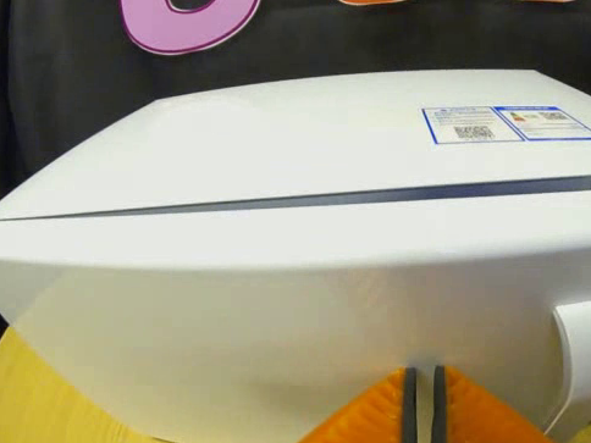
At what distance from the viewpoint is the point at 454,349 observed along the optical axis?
0.409ft

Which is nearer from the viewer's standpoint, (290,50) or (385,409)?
(385,409)

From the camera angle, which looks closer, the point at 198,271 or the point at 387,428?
the point at 387,428

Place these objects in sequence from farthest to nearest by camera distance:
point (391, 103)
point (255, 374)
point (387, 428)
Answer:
1. point (391, 103)
2. point (255, 374)
3. point (387, 428)

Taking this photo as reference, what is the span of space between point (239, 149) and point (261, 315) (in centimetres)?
9.7

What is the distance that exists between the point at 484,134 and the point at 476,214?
0.07 m

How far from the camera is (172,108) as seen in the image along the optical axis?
312 mm

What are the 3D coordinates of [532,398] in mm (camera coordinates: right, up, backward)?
(103, -99, -142)

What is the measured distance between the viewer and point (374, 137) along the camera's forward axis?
0.17 m

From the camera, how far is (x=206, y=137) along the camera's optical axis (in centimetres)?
21.6

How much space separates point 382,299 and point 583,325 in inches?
2.76

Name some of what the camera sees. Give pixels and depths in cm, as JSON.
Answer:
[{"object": "microwave oven", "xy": [329, 249], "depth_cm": 11.0}]

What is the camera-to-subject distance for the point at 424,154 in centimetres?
14.9

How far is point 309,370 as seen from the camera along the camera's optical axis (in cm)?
14.4

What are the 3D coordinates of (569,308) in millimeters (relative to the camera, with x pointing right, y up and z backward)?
(89, -36, -105)

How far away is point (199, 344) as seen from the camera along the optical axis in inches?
5.75

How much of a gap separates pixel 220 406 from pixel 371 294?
128 millimetres

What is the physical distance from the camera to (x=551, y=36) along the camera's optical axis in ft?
1.34
